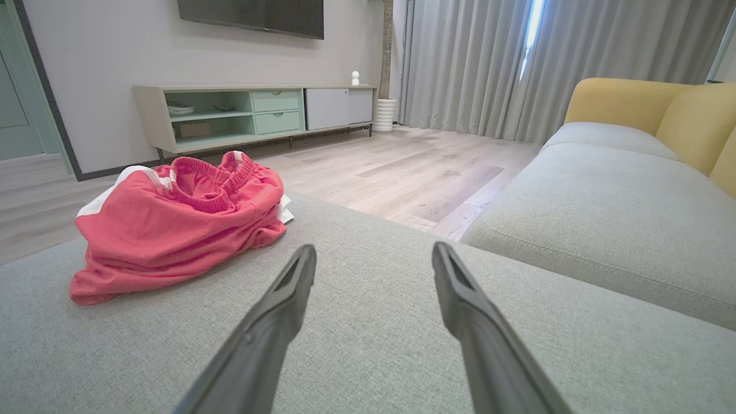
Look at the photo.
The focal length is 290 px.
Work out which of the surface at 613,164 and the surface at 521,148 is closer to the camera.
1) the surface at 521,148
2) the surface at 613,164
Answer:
2) the surface at 613,164
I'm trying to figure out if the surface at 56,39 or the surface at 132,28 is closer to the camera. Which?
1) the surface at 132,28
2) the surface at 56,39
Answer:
2) the surface at 56,39
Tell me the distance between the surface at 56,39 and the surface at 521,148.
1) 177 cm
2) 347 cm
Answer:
2) 347 cm
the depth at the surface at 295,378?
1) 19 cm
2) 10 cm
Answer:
1) 19 cm
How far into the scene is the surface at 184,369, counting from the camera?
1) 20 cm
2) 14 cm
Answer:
1) 20 cm
